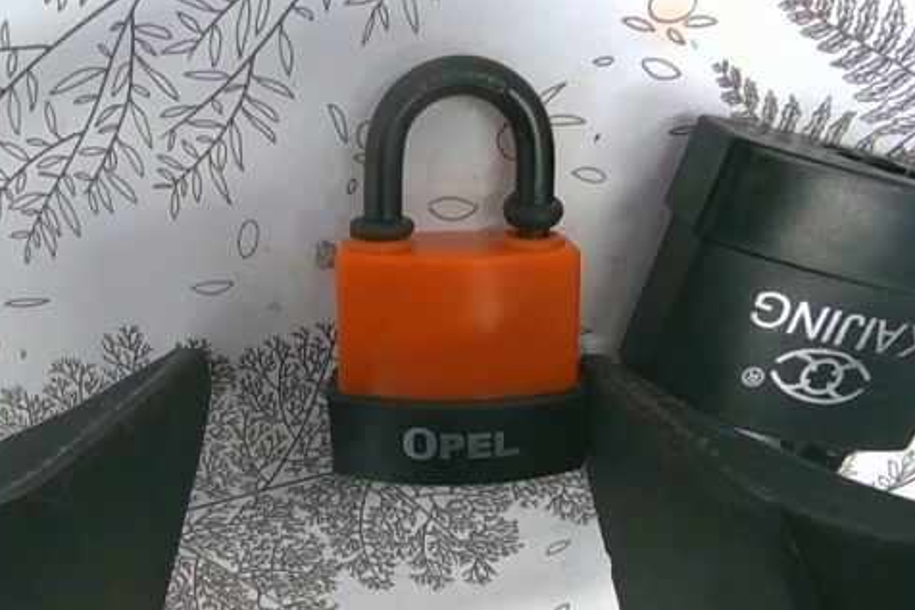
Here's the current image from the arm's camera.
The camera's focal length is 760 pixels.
From the viewpoint of someone looking out from the camera, is the black padlock located at [827, 279] on their left or right?
Right

In the camera image, is it false that the black steel shackle isn't on the black padlock located at [827, 279]'s left?
Yes

